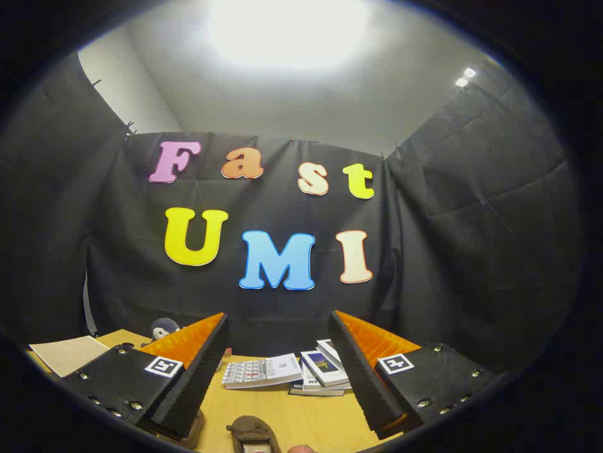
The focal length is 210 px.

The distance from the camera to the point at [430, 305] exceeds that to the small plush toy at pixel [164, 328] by 26.6 centimetres.
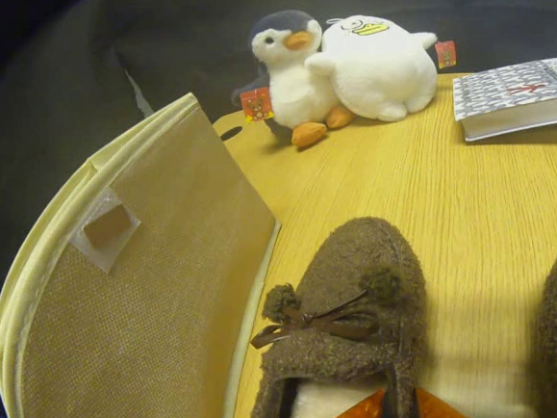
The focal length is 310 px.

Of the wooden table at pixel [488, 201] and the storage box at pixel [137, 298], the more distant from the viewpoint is the wooden table.
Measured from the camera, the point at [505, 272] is 17.8 centimetres away.
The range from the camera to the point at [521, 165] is 23.7 centimetres.
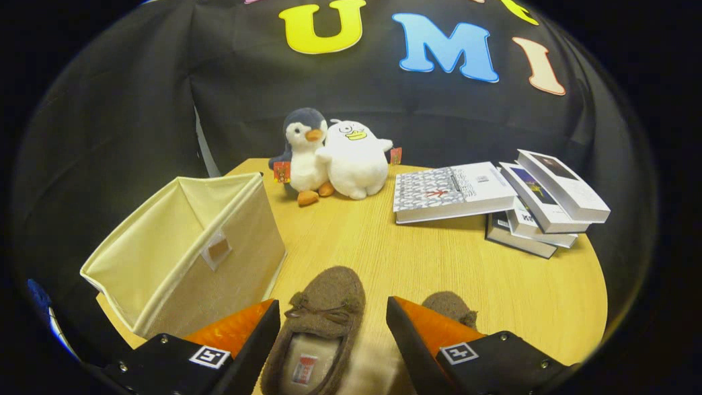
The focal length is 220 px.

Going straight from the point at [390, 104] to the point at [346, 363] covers 77.9 centimetres.
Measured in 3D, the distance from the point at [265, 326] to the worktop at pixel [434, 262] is 30.7 centimetres.
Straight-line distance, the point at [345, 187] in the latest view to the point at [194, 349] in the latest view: 45.6 centimetres.
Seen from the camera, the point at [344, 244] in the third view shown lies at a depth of 39.5 centimetres.
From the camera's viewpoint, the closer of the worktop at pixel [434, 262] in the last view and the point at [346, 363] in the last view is the point at [346, 363] in the last view.
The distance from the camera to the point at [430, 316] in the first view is 69.6 centimetres.
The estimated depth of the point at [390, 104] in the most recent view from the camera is 68.1 centimetres.
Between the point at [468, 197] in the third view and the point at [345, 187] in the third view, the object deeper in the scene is the point at [345, 187] in the third view.
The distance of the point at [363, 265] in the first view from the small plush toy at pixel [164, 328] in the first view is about 93.8 centimetres.
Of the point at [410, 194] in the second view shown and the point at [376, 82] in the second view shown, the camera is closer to the point at [410, 194] in the second view shown.
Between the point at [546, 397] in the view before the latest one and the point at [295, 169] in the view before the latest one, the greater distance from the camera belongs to the point at [295, 169] in the view before the latest one.
